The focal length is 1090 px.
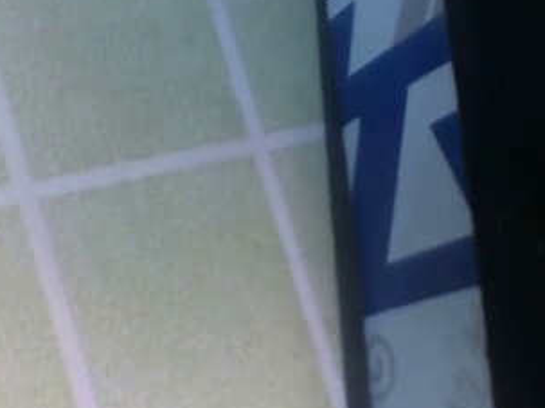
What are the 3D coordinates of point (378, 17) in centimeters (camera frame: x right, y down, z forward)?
(1.6, -2.9, 16.8)

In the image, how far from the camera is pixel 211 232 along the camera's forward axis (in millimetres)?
167

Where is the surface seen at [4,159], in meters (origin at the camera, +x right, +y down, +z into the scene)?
(-0.038, -0.006, 0.158)

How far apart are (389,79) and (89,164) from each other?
1.83 inches

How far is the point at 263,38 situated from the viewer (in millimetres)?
180

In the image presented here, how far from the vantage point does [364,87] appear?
172 mm

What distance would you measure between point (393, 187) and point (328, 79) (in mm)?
28

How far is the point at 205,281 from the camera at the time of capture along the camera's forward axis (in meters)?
0.165

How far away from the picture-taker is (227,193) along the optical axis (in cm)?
17.0

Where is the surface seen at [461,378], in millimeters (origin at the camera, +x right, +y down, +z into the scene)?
(25, 23, 144)

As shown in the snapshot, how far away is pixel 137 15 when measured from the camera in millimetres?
172

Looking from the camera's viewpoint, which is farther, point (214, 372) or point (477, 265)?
point (214, 372)

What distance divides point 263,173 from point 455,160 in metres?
0.038

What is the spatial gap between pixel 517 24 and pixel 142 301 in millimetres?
67

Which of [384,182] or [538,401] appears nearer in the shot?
[538,401]

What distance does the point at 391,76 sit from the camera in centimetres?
16.4

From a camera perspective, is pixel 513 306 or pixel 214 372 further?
pixel 214 372

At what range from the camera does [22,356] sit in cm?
15.2

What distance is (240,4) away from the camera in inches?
7.06

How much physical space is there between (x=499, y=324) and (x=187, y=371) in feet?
0.156

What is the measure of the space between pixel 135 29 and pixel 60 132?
0.069ft
